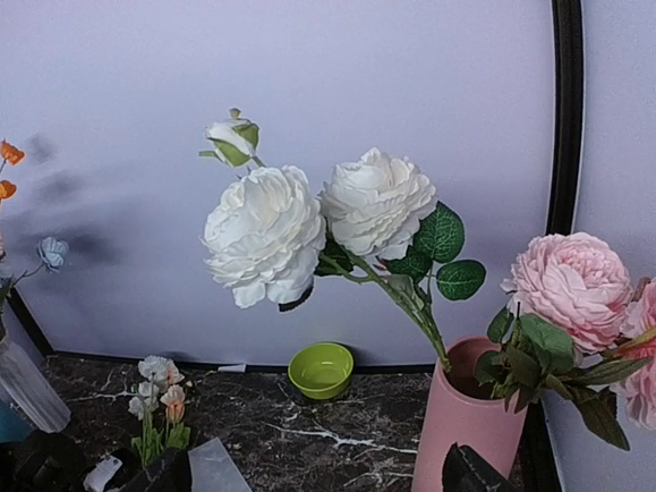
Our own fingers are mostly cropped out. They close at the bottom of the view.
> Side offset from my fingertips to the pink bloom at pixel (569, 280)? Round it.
Right by 12 cm
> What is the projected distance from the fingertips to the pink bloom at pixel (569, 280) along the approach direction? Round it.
8 cm
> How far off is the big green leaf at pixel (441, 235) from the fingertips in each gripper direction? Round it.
Right by 8 cm, up by 0 cm, forward by 17 cm
